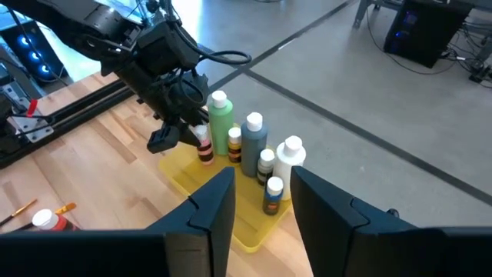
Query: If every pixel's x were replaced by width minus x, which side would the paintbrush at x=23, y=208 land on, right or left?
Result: Right.
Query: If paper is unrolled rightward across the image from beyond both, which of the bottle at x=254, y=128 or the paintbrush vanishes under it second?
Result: The bottle.
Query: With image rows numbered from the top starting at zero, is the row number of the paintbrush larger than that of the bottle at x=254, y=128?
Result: Yes.
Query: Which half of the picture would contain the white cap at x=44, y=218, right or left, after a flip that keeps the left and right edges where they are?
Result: Left.
